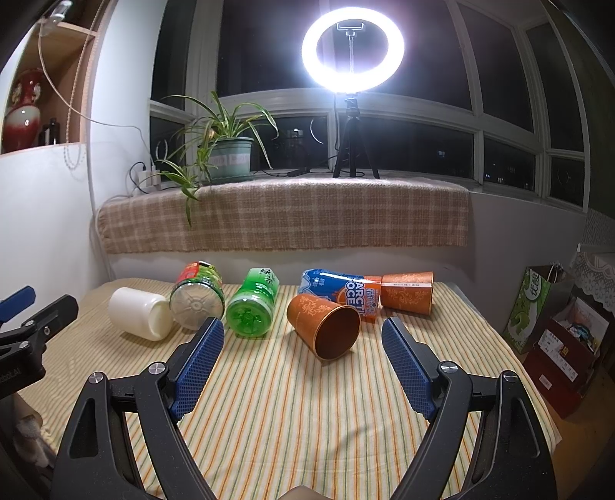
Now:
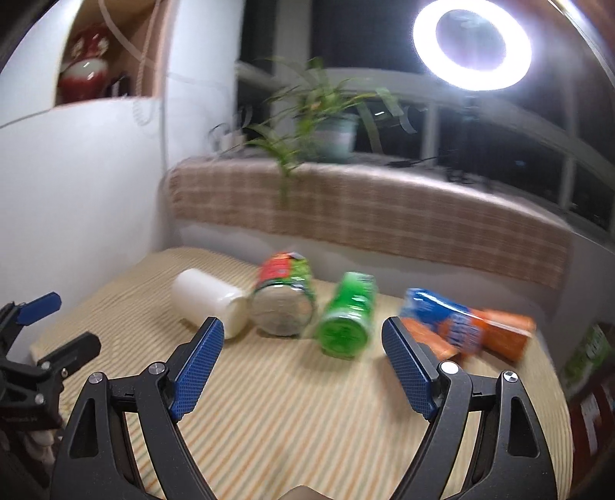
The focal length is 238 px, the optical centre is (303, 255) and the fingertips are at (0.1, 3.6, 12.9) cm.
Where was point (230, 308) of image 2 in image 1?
[154, 311]
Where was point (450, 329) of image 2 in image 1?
[347, 296]
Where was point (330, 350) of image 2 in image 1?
[243, 334]
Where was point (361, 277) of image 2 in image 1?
[262, 271]
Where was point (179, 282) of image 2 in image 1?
[113, 298]
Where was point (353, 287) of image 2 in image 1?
[254, 279]
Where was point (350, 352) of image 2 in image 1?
[259, 331]
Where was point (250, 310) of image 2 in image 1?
[171, 311]
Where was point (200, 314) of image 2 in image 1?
[134, 322]
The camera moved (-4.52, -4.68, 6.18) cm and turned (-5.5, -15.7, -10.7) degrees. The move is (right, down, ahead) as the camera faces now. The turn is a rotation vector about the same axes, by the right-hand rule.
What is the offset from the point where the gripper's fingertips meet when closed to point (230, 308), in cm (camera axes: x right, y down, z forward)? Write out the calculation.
Same point in image 1: (154, 311)
Lens distortion: large, but it mostly cancels out here
Corrected for the turn = (154, 311) rotated by (5.5, 15.7, 10.7) degrees = (230, 263)
Disparity in y = 263 − 308 = -45 px
Pixels from centre = 263 − 255 = 8 px
Depth = (focal length × move down − pixels from centre × move ahead) / disparity = (238 × (-4.68) − 8 × 6.18) / (-45) = (-1113.84 − 49.44) / (-45) = -1163.28 / (-45) = 25.9 cm
Right of the camera ≈ -8.3 cm
Down from the camera ≈ 6.0 cm
Offset = (right, down, depth) − fingertips = (-8.3, 6.0, 25.9) − (0.1, 3.6, 12.9) = (-8.4, 2.4, 13.0) cm
Would closing now pinch that exact spot? no
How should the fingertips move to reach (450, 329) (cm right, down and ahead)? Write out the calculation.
Same point in image 1: (347, 296)
Lens distortion: too large to triangulate
Estimated depth ≈ 24.7 cm
Right of the camera ≈ 18.5 cm
Down from the camera ≈ 9.3 cm
Offset = (right, down, depth) − fingertips = (18.5, 9.3, 24.7) − (0.1, 3.6, 12.9) = (18.4, 5.7, 11.8) cm
Would closing now pinch that exact spot? no
